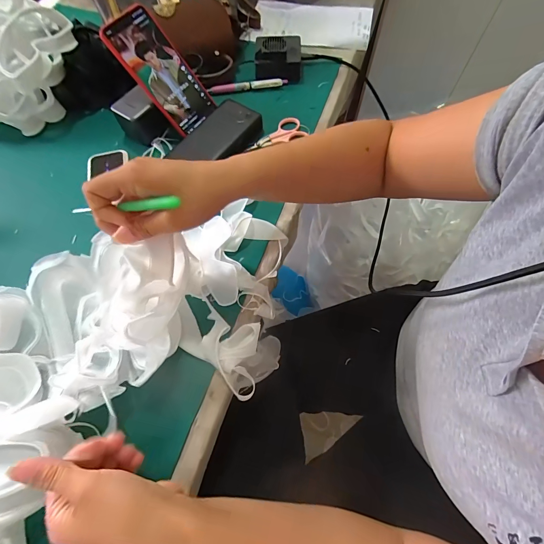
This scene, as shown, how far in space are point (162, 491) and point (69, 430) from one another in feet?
0.468

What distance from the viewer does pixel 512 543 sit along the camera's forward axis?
19.7 centimetres

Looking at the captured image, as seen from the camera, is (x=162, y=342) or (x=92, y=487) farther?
(x=162, y=342)

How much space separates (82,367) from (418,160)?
0.391 meters

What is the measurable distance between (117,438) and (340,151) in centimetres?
34.9

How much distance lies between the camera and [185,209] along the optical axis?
0.875 ft

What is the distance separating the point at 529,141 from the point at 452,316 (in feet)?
0.469

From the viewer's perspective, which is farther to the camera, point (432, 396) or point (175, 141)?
point (175, 141)

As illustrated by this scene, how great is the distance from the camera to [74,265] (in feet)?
1.144

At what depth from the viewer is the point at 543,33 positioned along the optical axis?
0.461 meters

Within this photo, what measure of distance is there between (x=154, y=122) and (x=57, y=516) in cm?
47.0

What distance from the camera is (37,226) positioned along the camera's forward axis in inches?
18.41

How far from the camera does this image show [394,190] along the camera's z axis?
15.31 inches

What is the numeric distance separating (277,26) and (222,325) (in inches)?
23.34

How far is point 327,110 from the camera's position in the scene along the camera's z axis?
525 mm

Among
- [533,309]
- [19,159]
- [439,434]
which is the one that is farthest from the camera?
[19,159]

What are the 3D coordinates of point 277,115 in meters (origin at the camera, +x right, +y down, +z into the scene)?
(0.008, -0.251, 0.501)

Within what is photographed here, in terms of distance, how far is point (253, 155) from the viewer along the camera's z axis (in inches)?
11.76

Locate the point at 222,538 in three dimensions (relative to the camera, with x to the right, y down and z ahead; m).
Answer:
(-0.036, 0.191, 0.224)

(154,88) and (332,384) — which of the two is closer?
(154,88)

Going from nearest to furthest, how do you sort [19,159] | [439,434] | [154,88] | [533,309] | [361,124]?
[533,309], [439,434], [361,124], [154,88], [19,159]

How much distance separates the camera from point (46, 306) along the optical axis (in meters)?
0.355

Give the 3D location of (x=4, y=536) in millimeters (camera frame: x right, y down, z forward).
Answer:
(-232, 229, 270)
